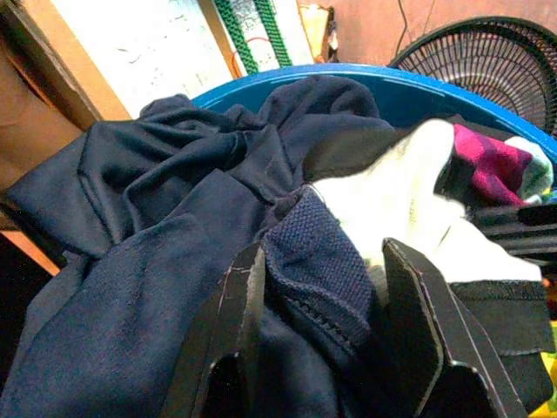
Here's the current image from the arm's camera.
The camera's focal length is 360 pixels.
**Question:** how about the navy shirt at (312, 260), is it farther than 0.2 m from the camera
Answer in JSON.
**Answer:** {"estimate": false}

**Question:** How far away from the viewer does the spot at (155, 117) sit, in metres? Answer in JSON.
**Answer:** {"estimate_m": 0.207}

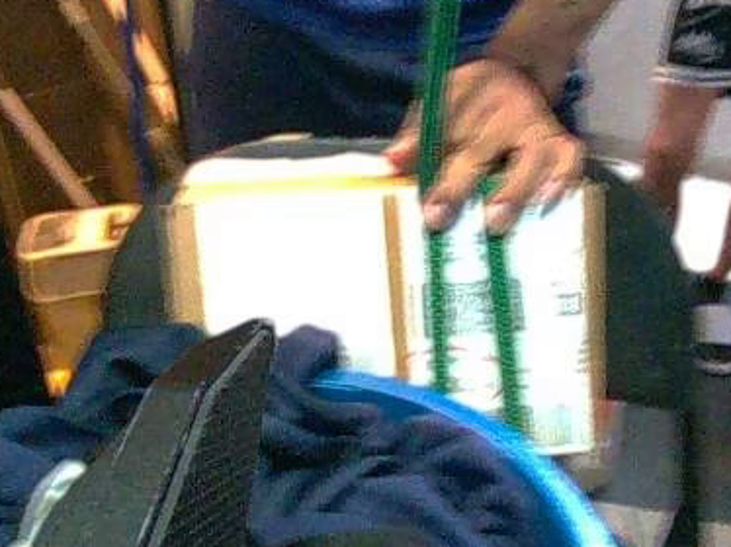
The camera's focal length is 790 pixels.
**Question:** how about the spot at (507, 202), is it farther than 0.7 m from the camera
Answer in JSON.
**Answer:** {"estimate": false}

**Question:** How far away from the viewer does the spot at (235, 294) sit, in metres? Answer in JSON.
**Answer:** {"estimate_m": 0.421}

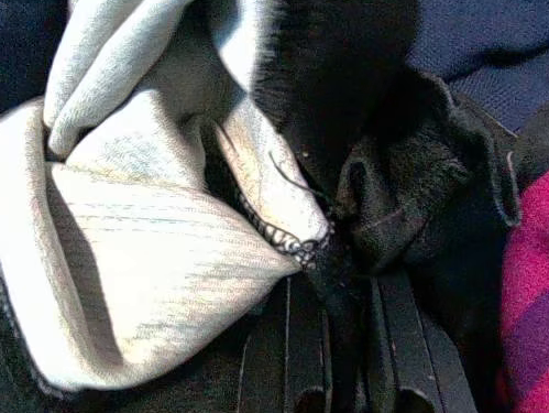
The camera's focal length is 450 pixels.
**Question:** how about the spot at (171, 19), is it farther than 0.14 m from the camera
Answer in JSON.
**Answer:** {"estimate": false}

**Question:** How far away from the viewer does the white-and-black garment at (160, 241) sit, in metres? Answer in JSON.
**Answer:** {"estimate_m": 0.068}

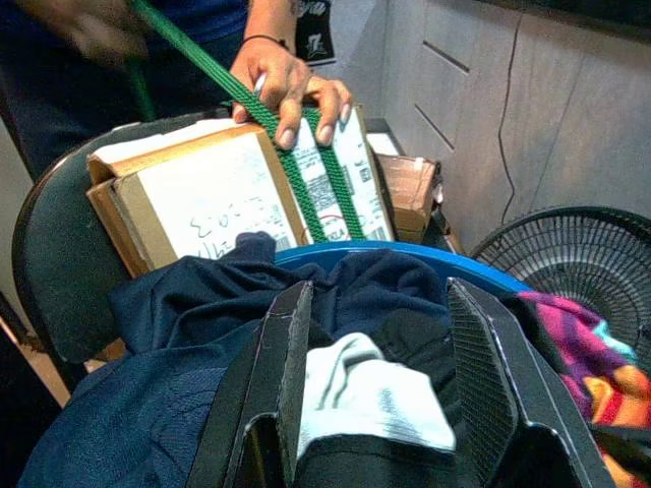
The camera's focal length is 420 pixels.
**Question:** how about the white garment at (372, 392), is it farther than 0.1 m from the camera
Answer in JSON.
**Answer:** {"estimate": true}

**Question:** How far away from the viewer does the black chair at (52, 259) sit, in metres? Answer in JSON.
**Answer:** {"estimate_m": 0.336}

